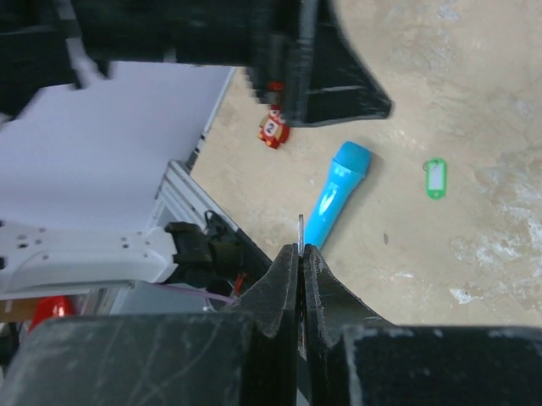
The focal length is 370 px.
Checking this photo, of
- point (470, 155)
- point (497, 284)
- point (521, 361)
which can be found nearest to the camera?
point (521, 361)

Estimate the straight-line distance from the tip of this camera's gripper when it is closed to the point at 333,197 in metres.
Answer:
0.341

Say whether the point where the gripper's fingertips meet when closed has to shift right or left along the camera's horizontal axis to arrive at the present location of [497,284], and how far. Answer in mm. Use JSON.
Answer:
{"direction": "right", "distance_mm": 227}

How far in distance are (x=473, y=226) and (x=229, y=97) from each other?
0.498 metres

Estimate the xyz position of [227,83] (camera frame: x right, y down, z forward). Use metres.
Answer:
(-0.086, -0.240, 0.752)

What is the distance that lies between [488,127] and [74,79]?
39.2cm

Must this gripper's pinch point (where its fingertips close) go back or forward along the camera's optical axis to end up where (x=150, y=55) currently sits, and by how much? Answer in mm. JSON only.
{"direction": "forward", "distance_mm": 94}

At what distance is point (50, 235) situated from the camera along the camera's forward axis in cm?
42.2

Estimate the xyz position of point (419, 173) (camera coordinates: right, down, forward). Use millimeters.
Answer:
(183, -36, 437)

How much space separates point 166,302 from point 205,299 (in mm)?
133

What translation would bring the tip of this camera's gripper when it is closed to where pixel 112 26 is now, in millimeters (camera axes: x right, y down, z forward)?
(-104, -132, 77)

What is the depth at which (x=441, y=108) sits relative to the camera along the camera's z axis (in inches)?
16.80

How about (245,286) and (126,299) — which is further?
(126,299)

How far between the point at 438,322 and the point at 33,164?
692 millimetres

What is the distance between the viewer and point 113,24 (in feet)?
0.735

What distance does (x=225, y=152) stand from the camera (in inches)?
27.64

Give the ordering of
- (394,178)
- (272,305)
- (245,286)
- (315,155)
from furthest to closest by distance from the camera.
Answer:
(245,286) > (315,155) > (394,178) > (272,305)

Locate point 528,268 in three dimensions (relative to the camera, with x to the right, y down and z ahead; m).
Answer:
(0.261, 0.066, 0.346)

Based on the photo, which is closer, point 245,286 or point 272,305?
point 272,305

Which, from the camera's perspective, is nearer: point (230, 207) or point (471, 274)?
point (471, 274)

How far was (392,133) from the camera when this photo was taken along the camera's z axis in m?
0.468

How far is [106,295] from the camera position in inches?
38.12

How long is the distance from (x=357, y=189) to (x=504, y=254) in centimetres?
19.7

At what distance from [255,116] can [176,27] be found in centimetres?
42.9

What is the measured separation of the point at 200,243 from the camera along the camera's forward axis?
1.796 ft

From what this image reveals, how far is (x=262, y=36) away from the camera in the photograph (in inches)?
9.12

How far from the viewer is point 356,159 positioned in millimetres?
458
